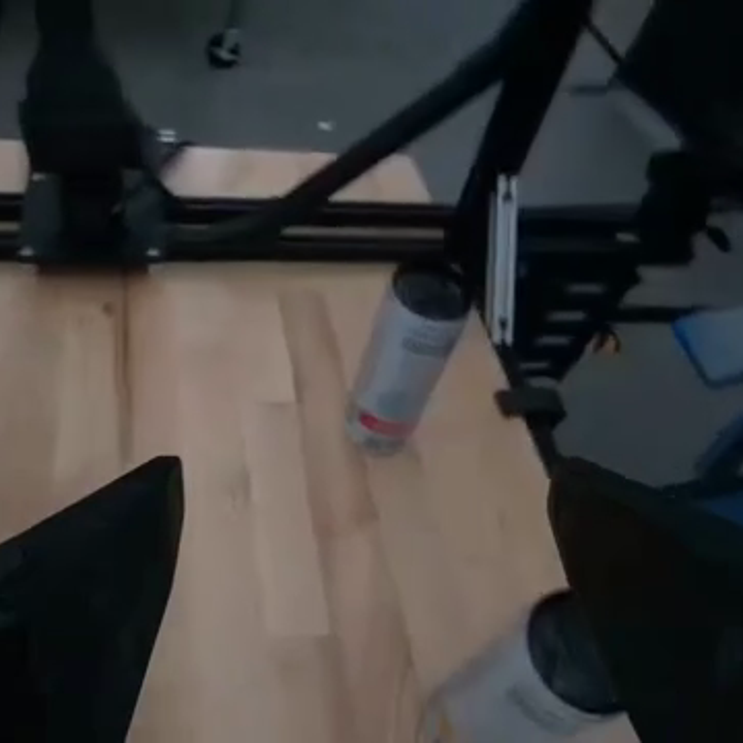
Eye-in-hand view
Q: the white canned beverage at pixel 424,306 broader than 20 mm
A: yep
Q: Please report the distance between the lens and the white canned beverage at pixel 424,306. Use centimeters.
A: 41.5 cm
